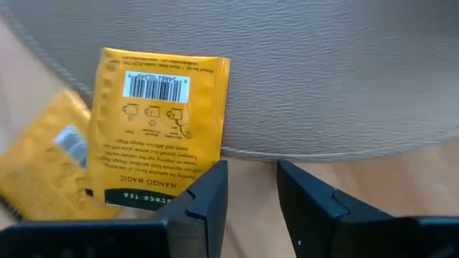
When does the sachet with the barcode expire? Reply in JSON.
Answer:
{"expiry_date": null, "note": "can't tell from the photo"}
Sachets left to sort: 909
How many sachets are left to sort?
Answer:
There are 909 sachets left to sort.
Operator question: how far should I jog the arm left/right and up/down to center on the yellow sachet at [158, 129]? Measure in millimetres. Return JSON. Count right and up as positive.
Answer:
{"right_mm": -44, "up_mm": 19}
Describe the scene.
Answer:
Two yellow sachets with printed text and barcodes lie on the left, one of them blurry and partly behind the other. A large grey item with a curved edge fills the top of the view, above a light brown surface. Two black gripper fingers reach in from the bottom.
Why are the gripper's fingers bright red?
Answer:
The gripper's fingers are black, not bright red.
